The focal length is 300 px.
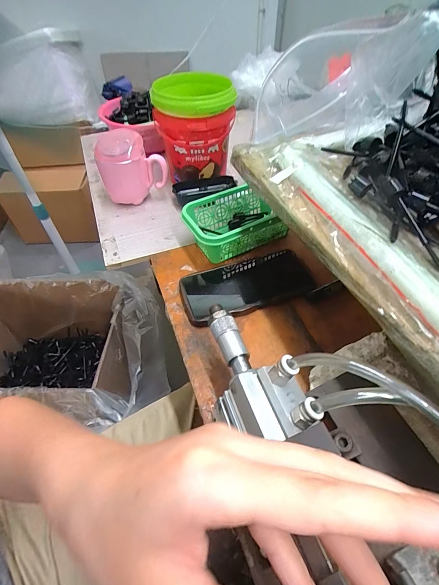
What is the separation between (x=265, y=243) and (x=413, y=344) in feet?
0.96

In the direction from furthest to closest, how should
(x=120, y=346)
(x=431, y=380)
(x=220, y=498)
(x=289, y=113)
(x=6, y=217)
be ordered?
(x=6, y=217), (x=120, y=346), (x=289, y=113), (x=431, y=380), (x=220, y=498)

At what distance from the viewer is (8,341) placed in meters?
0.94

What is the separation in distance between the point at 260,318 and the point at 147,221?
265 millimetres

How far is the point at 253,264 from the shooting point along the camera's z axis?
1.470 ft

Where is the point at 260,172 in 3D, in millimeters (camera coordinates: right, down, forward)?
(43, -128, 317)

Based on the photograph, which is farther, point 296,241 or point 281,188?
point 296,241

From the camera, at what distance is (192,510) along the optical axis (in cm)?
9.7

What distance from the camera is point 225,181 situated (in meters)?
0.54

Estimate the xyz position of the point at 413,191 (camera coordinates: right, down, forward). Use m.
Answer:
(0.154, -0.080, 0.235)

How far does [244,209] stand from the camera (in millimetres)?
470

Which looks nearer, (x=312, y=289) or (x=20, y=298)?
(x=312, y=289)

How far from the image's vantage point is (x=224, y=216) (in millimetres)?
460

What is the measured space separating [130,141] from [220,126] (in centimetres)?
14.4

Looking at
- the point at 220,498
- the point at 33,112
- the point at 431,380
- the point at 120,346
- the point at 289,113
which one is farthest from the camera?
the point at 33,112

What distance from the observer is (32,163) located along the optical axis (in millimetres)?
1473

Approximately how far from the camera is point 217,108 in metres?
0.45

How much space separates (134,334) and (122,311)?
0.08 m

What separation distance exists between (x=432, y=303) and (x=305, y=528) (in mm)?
146

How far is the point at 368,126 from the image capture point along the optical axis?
0.33 metres

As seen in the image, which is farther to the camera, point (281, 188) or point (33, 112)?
point (33, 112)

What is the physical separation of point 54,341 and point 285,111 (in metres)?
0.88

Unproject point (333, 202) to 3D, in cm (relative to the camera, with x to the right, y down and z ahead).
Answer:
(9.6, -7.6, 25.1)
